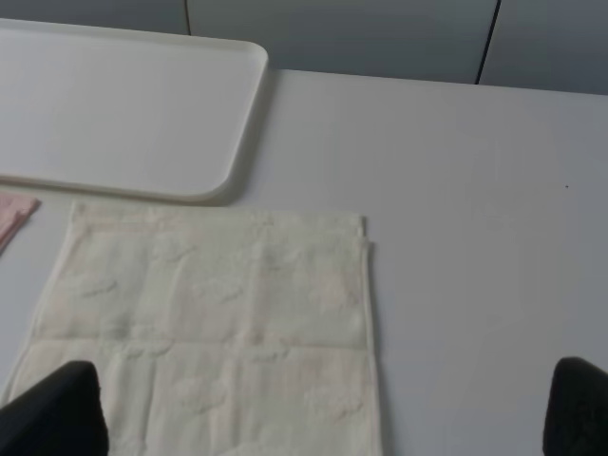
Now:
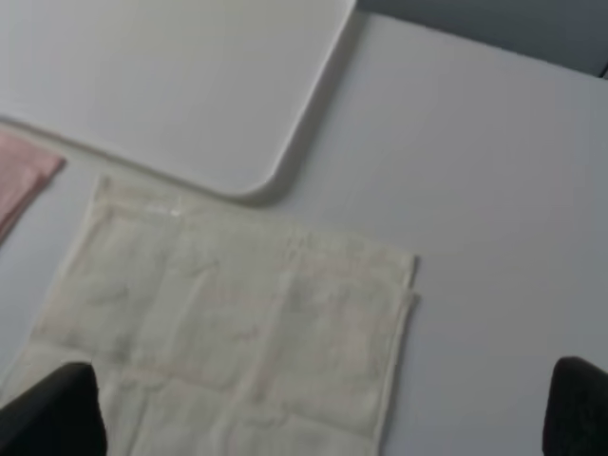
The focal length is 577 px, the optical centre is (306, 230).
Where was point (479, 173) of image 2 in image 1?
[393, 154]
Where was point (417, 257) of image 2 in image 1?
[364, 217]
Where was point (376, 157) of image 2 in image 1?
[309, 156]
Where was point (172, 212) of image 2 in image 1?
[145, 220]
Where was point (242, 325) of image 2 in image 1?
[229, 289]
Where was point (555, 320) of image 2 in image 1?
[486, 238]
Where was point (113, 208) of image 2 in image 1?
[91, 225]
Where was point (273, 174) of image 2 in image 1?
[227, 179]
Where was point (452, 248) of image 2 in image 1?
[389, 205]
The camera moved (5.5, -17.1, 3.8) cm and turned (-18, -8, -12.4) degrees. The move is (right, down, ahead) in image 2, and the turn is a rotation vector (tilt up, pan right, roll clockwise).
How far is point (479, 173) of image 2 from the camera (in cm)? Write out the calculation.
Match in image 1: (393, 154)
Lens distortion: small
Without the rotation = (393, 154) rotated by (18, 8, 12.4) degrees = (528, -17)
Disparity in y = -17 − 173 = -190 px
Pixels from centre = -17 − 230 = -247 px
Depth = (focal length × move down − pixels from centre × move ahead) ÷ disparity = (577 × (-17.1) − (-247) × 3.8) ÷ (-190) = (-9866.7 − (-938.6)) ÷ (-190) = -8928.1 ÷ (-190) = 47.0 cm
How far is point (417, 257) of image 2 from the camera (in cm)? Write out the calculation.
Match in image 1: (364, 217)
Lens distortion: small
Without the rotation = (364, 217) rotated by (18, 8, 12.4) degrees = (475, 50)
Disparity in y = 50 − 257 = -207 px
Pixels from centre = 50 − 230 = -180 px
Depth = (focal length × move down − pixels from centre × move ahead) ÷ disparity = (577 × (-17.1) − (-180) × 3.8) ÷ (-207) = (-9866.7 − (-684)) ÷ (-207) = -9182.7 ÷ (-207) = 44.4 cm
